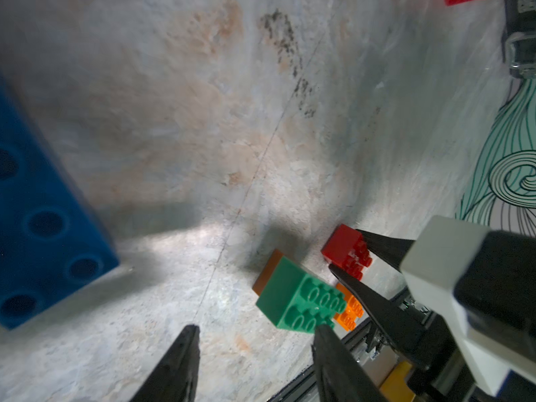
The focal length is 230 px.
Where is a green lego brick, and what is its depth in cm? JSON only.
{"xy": [299, 302], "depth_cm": 12.8}
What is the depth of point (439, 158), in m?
0.33
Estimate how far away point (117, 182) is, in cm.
8.6
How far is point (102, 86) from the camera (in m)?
0.07
